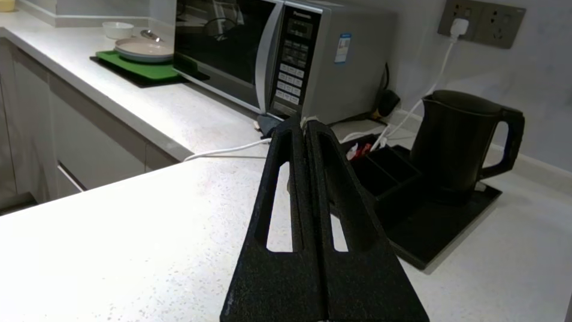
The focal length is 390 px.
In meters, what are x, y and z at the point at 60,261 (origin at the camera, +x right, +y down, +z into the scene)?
(-0.268, 0.120, 0.457)

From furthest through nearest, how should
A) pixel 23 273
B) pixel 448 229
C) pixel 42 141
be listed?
1. pixel 42 141
2. pixel 448 229
3. pixel 23 273

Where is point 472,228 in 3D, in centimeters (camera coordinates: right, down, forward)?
(32.4, 11.6, 69.4)

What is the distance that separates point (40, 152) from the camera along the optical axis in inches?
58.01

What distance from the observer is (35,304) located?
401mm

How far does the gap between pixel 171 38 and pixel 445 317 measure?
4.869 ft

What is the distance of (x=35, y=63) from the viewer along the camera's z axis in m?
1.280

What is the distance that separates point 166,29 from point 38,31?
0.483 metres

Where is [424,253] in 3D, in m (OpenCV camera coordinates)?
(0.203, 0.136, 0.586)

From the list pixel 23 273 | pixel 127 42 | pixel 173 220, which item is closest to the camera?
pixel 23 273

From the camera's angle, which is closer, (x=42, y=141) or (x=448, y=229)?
(x=448, y=229)

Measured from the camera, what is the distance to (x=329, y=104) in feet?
2.978

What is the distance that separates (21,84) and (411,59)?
4.542 feet

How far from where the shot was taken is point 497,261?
62.5cm

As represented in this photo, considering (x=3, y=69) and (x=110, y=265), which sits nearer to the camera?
(x=110, y=265)

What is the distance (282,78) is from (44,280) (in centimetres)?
58.8

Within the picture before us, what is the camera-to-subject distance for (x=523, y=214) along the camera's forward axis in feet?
2.524

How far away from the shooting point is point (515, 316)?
52.3cm

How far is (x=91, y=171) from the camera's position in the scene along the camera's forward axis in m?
1.185

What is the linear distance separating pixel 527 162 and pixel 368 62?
1.437 feet

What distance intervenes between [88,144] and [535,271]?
3.714 feet

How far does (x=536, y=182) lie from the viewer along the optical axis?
2.989 feet

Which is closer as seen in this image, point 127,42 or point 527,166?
point 527,166
